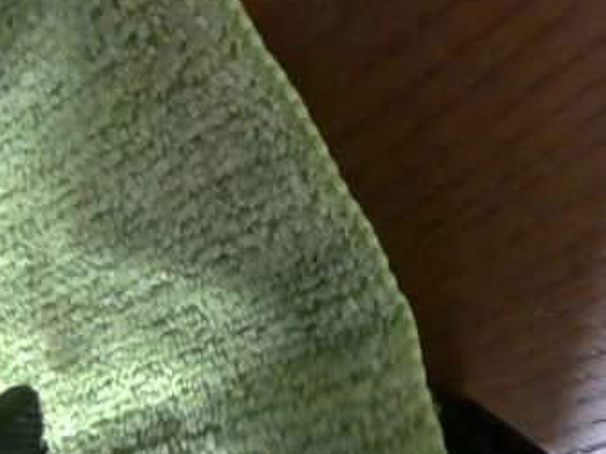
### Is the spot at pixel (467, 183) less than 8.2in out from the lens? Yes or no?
yes

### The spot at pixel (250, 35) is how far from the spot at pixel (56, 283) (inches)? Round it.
2

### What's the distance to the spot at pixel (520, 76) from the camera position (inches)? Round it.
3

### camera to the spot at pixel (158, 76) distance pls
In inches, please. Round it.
3

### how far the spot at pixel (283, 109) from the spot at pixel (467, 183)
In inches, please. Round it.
1

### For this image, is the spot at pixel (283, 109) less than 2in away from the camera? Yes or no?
no

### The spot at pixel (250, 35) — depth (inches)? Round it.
3

